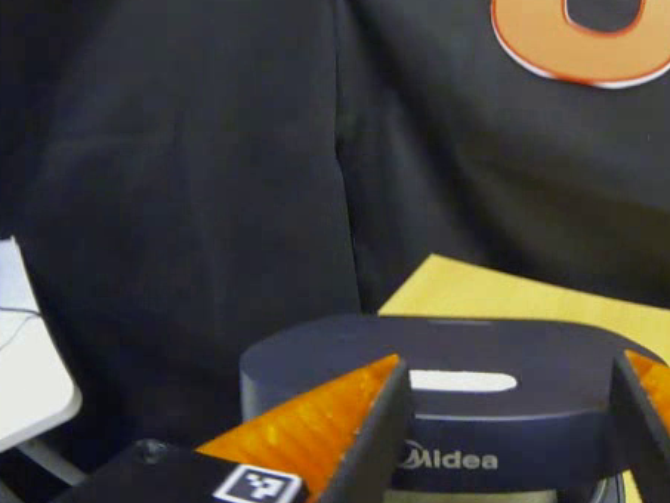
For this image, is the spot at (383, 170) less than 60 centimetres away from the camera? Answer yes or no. no
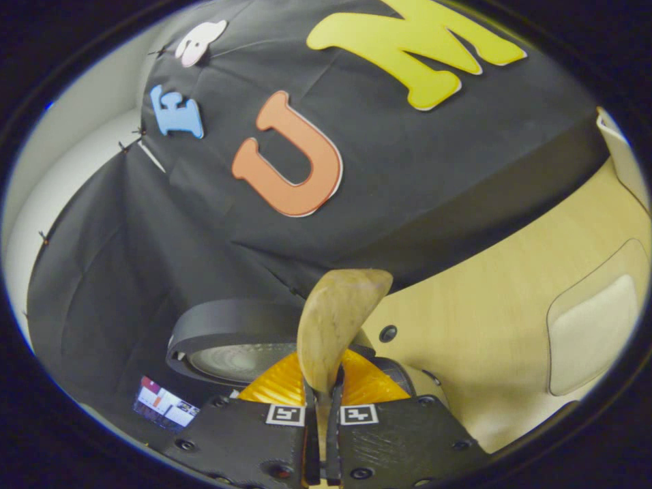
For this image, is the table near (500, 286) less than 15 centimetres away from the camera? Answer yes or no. no
